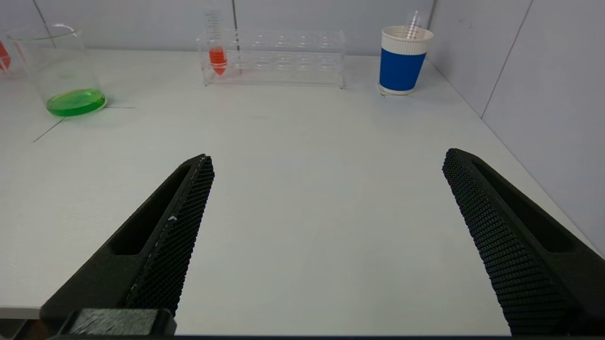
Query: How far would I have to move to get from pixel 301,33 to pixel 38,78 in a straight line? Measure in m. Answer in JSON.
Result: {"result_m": 0.451}
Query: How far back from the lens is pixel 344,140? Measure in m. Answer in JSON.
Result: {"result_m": 0.394}
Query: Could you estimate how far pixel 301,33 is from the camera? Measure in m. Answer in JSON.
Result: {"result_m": 0.641}
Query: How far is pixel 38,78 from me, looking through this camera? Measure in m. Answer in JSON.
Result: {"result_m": 0.394}
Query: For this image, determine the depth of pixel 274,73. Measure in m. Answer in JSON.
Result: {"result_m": 0.531}
